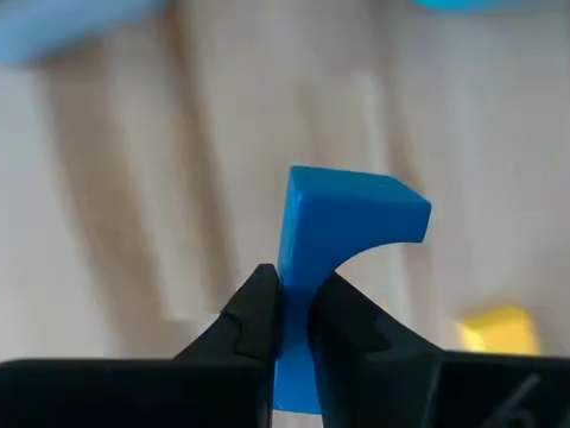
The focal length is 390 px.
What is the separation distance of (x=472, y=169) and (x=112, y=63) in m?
0.193

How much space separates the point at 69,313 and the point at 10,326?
39 mm

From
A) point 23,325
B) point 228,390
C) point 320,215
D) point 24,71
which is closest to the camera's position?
point 228,390

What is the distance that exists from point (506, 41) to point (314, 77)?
0.309 feet

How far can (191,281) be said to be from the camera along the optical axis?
211 mm

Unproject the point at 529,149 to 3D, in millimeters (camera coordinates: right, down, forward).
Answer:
(122, -33, 201)

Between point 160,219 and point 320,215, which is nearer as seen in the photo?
point 320,215

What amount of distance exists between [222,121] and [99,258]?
103mm

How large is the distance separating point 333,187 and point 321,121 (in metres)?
0.115

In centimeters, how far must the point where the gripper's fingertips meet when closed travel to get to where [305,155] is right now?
10.5

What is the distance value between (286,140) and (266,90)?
0.027 metres

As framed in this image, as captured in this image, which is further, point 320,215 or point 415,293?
point 415,293

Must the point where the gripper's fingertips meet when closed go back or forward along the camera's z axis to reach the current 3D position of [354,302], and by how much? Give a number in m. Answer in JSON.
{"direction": "back", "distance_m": 0.028}

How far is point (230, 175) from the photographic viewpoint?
0.202m

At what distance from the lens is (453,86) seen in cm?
19.7

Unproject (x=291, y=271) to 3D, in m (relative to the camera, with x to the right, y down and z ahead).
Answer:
(0.001, 0.013, 0.090)

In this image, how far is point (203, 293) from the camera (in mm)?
212

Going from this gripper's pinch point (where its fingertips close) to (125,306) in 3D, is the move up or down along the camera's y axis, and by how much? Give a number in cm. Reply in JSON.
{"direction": "down", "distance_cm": 3.3}

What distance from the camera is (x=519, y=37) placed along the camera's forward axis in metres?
0.193

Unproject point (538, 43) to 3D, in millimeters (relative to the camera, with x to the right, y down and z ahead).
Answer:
(122, -82, 194)

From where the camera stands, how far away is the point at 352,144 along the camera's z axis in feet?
0.658

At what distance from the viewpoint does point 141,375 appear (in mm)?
33

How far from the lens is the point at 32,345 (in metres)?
0.216

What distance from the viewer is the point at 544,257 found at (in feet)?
0.688

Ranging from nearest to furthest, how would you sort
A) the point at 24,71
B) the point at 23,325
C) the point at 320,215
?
1. the point at 320,215
2. the point at 24,71
3. the point at 23,325

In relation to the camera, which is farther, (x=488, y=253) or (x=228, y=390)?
(x=488, y=253)

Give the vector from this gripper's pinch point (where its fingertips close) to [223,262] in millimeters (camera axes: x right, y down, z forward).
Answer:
(-36, 6, 99)
